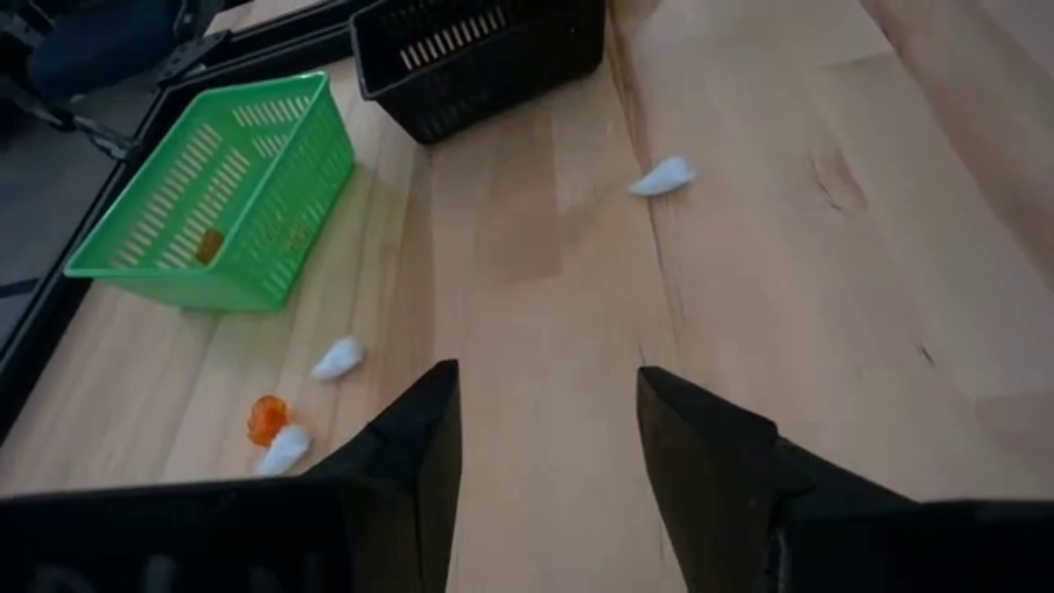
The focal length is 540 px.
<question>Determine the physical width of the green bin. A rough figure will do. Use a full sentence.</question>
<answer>From the image, the width of the green bin is estimated at 6 inches.</answer>
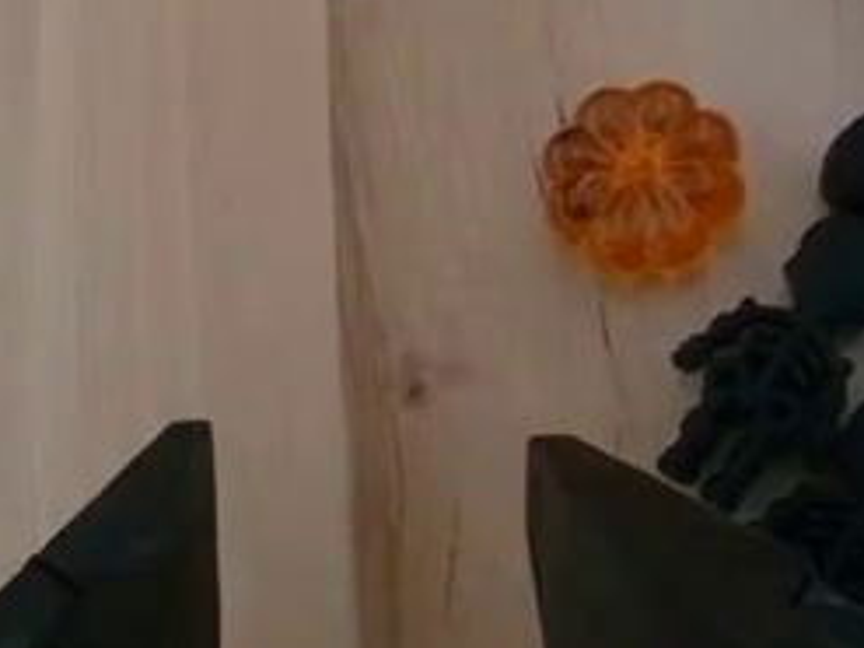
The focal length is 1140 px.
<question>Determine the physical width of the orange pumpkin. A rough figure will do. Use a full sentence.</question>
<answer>From the image, the width of the orange pumpkin is estimated at 1 inch.</answer>
